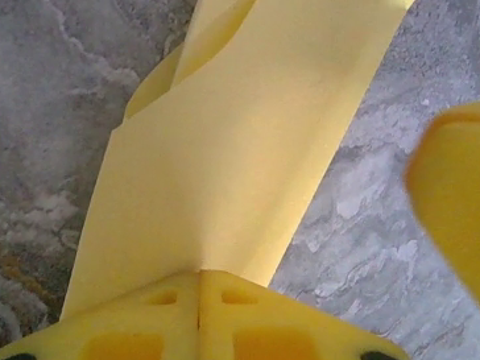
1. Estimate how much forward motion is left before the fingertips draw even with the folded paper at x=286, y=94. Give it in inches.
0.6 inches
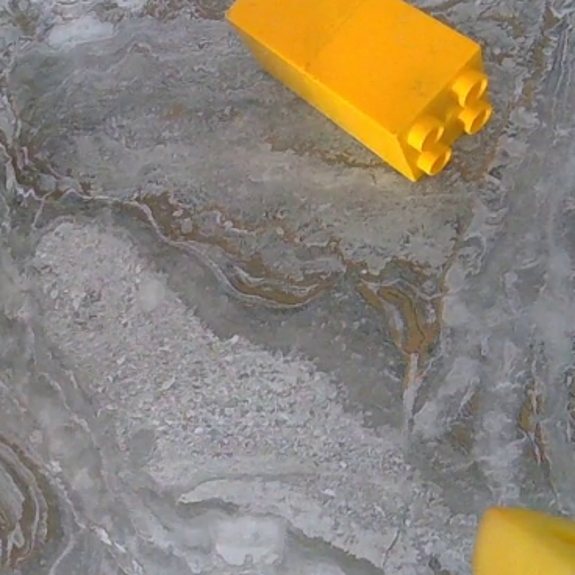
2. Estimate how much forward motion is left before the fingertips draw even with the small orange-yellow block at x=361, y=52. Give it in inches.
4.6 inches
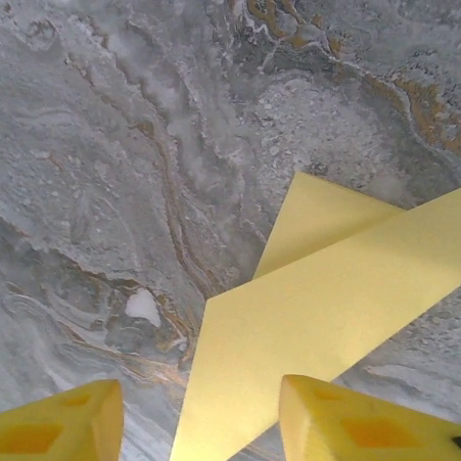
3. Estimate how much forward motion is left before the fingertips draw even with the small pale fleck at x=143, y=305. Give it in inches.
4.2 inches
